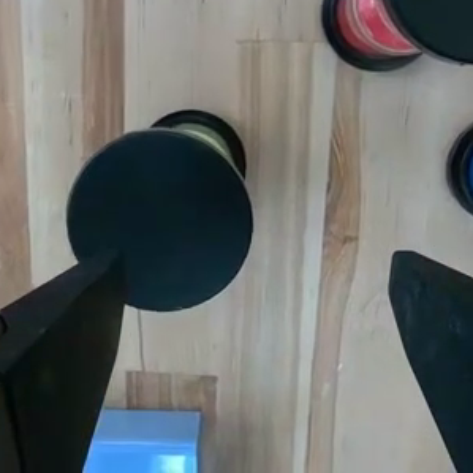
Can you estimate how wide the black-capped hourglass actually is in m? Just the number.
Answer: 0.046
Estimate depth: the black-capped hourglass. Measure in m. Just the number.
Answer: 0.126
